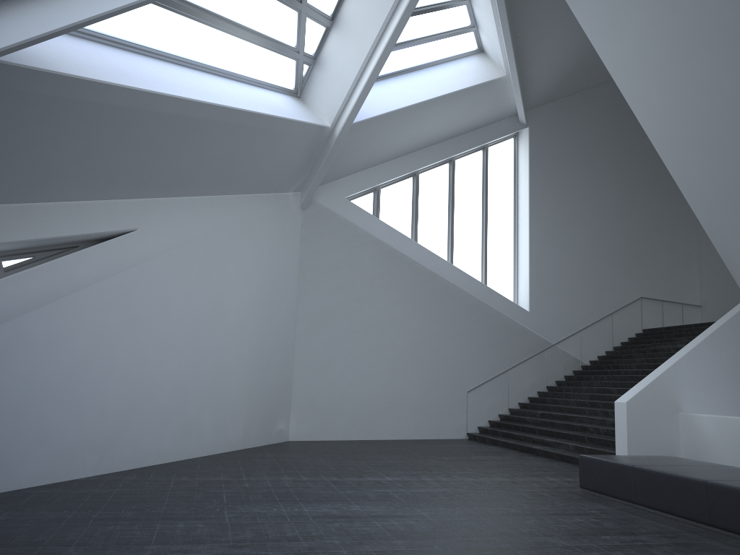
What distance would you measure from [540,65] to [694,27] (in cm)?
852

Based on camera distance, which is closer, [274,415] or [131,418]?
[131,418]

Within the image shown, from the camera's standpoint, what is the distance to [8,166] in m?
7.49

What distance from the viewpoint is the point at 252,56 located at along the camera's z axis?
11.8 m

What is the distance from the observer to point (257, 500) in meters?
7.58

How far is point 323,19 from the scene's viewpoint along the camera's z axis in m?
12.6

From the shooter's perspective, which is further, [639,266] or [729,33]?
[639,266]

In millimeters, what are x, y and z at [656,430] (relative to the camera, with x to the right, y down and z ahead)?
(5231, 2791, 11700)

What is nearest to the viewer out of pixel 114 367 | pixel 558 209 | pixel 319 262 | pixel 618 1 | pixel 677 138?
pixel 114 367

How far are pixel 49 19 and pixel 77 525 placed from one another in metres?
4.77

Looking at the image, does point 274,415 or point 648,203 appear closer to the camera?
point 274,415

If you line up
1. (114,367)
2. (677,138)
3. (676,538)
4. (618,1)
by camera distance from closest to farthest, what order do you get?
(676,538) → (114,367) → (618,1) → (677,138)

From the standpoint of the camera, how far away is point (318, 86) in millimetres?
13913

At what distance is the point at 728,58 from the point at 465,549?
8.59m

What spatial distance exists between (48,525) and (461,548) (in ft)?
12.6

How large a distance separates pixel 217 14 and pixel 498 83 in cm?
959

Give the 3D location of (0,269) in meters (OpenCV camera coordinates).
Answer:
(-4.74, -0.11, 8.21)

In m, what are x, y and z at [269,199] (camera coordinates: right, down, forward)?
(-2.23, -1.73, 14.26)

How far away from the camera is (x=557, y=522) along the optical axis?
23.0 feet

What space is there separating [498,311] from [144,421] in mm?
11422

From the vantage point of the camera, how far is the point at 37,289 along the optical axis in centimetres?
806

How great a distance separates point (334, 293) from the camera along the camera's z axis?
52.6 feet

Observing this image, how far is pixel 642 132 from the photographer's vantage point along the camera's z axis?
910 inches
